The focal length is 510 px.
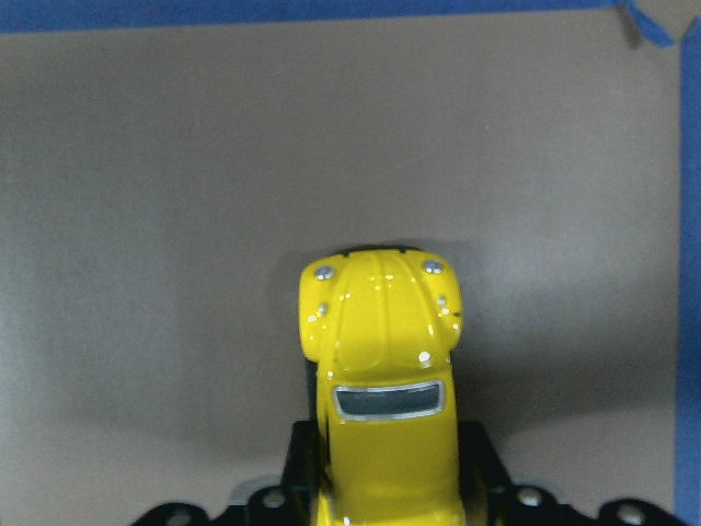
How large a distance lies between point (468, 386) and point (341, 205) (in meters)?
0.076

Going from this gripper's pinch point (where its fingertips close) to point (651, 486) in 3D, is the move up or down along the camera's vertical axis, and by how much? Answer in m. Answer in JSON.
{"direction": "down", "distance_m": 0.022}

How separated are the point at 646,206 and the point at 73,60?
19.1 cm

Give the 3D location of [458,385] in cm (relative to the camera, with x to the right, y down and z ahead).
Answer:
(3.5, 4.2, 17.4)

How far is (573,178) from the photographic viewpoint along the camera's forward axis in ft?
0.552

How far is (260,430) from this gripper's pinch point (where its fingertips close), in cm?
4.6

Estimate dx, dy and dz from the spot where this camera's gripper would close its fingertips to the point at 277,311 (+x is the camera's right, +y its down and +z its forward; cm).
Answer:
(-3.7, -4.2, 0.7)

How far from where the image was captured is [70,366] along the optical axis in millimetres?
166

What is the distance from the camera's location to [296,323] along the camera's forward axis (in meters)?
0.169

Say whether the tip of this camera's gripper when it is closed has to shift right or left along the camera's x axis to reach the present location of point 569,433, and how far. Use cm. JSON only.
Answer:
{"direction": "right", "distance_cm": 6.3}

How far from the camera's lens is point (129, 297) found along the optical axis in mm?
164

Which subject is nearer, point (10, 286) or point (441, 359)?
point (441, 359)

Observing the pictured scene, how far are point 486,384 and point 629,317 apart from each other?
5.4 cm

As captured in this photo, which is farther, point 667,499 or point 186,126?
point 667,499

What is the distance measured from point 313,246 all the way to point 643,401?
0.421 ft

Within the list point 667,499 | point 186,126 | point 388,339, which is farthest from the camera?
point 667,499

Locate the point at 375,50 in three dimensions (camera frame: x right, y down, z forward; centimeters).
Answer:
(0.6, -6.7, 16.0)

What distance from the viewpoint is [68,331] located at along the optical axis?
0.165 m

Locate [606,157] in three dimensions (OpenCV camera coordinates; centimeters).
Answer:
(8.3, -3.5, 16.8)

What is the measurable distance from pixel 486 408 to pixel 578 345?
0.038 metres

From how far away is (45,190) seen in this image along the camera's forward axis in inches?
6.27

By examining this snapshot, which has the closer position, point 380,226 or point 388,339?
point 388,339

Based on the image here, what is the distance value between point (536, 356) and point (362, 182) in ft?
0.277

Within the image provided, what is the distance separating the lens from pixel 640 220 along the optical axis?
0.171 m

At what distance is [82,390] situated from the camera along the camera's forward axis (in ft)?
0.548

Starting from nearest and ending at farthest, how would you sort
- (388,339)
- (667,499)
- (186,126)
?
(388,339), (186,126), (667,499)

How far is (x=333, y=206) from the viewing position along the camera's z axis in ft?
0.541
